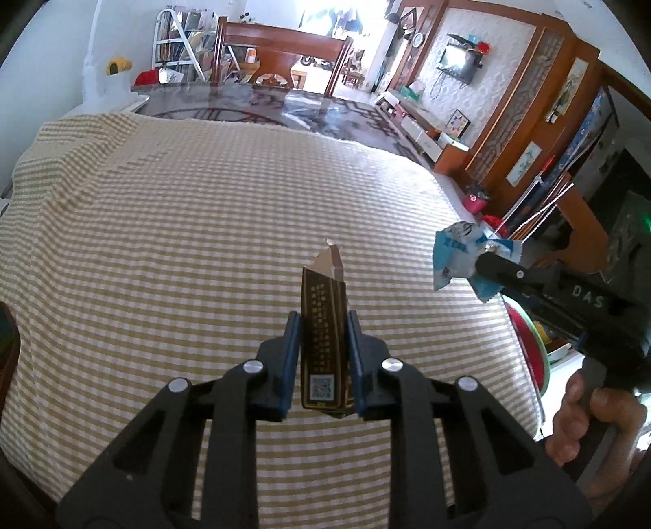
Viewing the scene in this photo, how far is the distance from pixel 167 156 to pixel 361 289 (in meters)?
0.314

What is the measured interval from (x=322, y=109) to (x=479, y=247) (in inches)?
21.00

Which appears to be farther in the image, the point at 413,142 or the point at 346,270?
the point at 413,142

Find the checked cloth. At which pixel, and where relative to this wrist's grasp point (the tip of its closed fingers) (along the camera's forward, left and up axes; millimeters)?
[183,228], offset (92, 142, 62)

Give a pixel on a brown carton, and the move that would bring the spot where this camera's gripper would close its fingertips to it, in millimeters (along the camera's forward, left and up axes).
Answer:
(324, 325), offset (-18, 0, 2)

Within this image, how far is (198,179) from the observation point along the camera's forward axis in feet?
0.889

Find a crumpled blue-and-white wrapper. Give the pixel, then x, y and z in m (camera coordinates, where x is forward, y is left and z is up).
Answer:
(457, 252), at (0.167, -0.098, 0.002)

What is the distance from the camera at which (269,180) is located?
11.98 inches

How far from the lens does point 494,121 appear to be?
6.013ft

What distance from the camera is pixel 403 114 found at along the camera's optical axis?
2.837 meters

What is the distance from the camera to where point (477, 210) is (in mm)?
2041

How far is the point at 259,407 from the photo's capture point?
64 millimetres

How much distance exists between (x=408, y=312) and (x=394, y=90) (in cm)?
422.7

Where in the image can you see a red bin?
(528, 350)

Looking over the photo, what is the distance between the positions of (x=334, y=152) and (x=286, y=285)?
0.899 feet

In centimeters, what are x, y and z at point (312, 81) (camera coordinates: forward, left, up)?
(330.4, 19.6, 276.2)

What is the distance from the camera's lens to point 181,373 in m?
0.146

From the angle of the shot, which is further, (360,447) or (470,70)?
(470,70)

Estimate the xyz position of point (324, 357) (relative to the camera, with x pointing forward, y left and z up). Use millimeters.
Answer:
(106, 0, -45)

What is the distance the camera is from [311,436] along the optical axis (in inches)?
5.77
